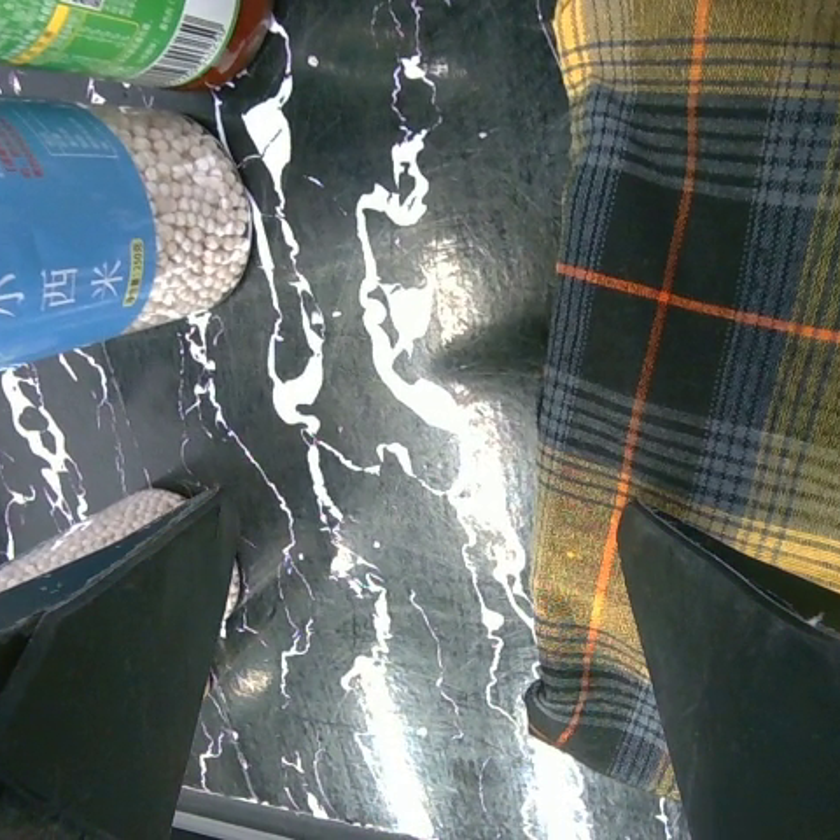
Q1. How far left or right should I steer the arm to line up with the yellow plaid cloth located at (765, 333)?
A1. 6.7 centimetres to the right

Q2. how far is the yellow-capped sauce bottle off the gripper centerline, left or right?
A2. 5.9 centimetres to the left

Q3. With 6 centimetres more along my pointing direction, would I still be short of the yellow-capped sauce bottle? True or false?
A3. True

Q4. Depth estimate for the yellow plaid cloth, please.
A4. 13.1 centimetres

